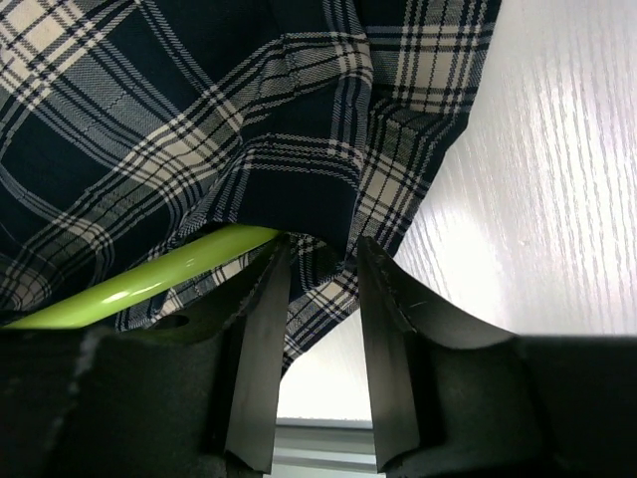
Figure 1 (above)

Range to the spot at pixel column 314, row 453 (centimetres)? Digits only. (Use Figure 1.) 31.0
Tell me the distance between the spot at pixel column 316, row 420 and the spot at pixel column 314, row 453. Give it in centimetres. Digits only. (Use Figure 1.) 3.2
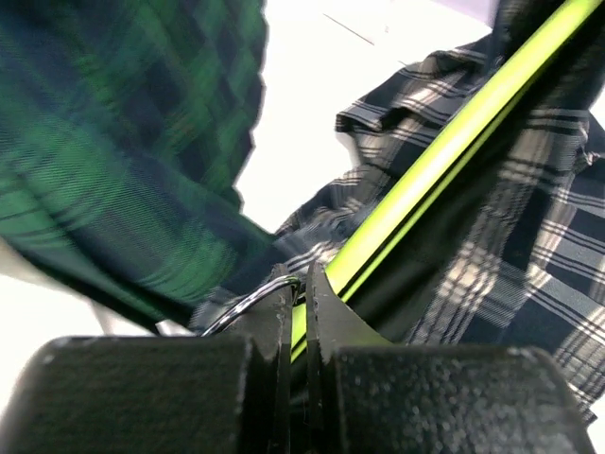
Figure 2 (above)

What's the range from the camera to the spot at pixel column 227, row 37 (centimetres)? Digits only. 41.8
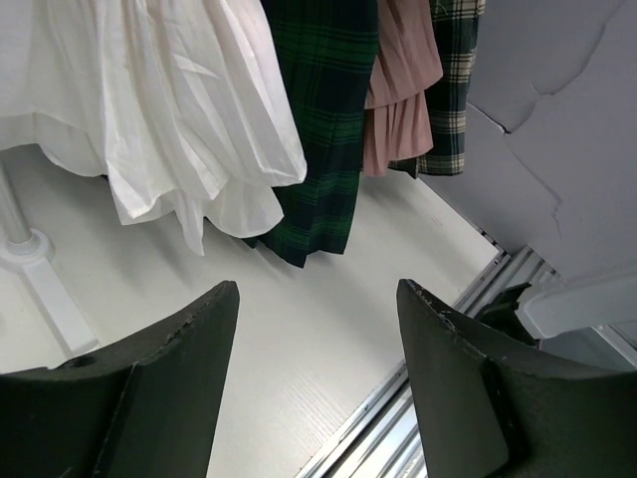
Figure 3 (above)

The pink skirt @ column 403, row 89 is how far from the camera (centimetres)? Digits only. 43.1
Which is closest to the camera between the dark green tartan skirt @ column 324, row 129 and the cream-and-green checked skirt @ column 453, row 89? dark green tartan skirt
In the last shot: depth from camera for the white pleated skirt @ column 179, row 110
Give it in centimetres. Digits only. 23.9
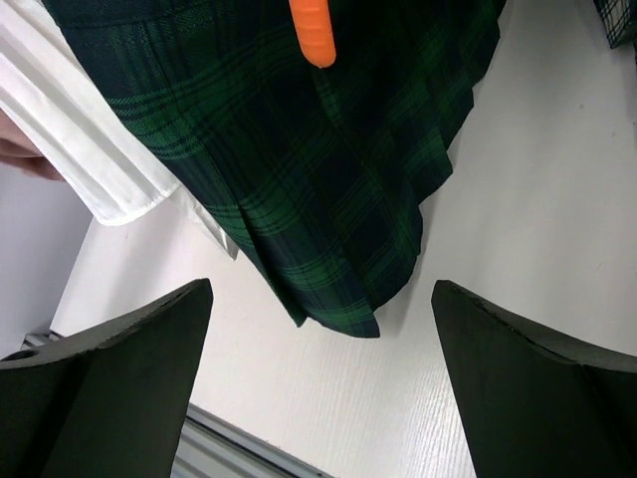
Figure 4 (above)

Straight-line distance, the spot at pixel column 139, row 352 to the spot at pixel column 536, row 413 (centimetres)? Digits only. 9.0
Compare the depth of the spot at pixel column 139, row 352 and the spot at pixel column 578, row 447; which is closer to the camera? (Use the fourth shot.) spot at pixel column 578, row 447
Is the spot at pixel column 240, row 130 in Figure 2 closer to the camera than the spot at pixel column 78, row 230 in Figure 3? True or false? true
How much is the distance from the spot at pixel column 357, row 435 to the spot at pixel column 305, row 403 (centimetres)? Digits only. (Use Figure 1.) 4.5
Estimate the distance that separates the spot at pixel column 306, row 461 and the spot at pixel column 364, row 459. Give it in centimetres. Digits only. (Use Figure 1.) 5.1
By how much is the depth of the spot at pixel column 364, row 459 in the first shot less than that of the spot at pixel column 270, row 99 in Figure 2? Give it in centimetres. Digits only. 25.4
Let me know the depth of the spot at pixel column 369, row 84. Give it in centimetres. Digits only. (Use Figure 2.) 53.9
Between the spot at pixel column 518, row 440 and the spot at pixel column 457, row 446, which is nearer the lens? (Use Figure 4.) spot at pixel column 518, row 440
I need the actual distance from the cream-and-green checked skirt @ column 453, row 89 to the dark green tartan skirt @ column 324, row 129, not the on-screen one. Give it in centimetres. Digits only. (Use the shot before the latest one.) 23.8
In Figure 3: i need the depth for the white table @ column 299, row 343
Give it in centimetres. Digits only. 54.7
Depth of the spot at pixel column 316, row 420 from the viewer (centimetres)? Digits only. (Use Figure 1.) 30.2
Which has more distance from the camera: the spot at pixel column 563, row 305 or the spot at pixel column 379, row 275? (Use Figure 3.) spot at pixel column 379, row 275
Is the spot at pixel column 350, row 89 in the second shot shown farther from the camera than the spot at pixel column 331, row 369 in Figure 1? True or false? true
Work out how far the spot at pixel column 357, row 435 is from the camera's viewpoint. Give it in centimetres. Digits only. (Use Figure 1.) 29.0
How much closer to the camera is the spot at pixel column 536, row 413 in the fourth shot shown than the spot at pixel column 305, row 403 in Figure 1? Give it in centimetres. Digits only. 22.0
